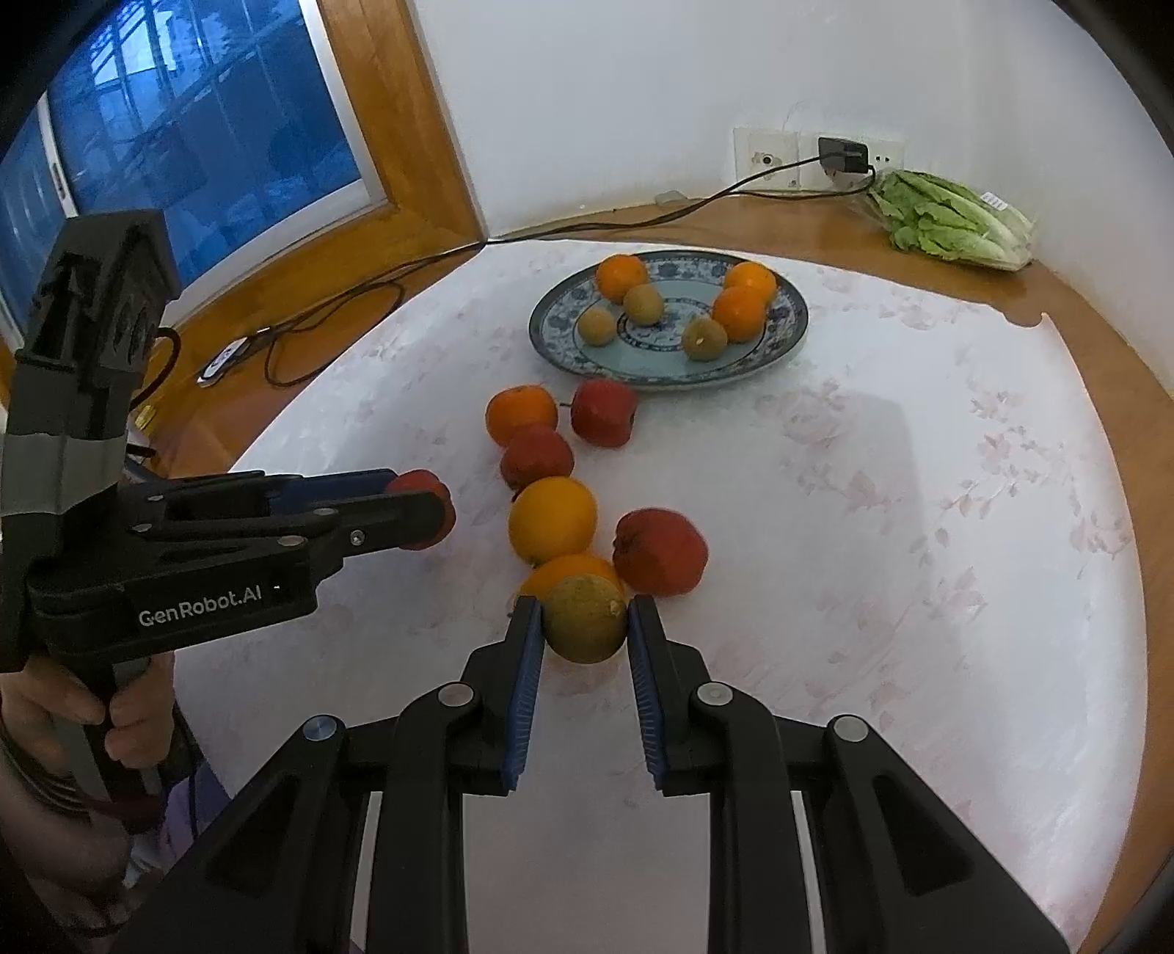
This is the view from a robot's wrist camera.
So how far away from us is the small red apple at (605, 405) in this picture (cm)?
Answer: 20.3 cm
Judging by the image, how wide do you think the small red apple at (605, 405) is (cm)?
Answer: 2.9 cm
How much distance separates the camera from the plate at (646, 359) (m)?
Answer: 0.253 m
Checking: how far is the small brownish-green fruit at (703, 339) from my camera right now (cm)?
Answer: 22.9 cm
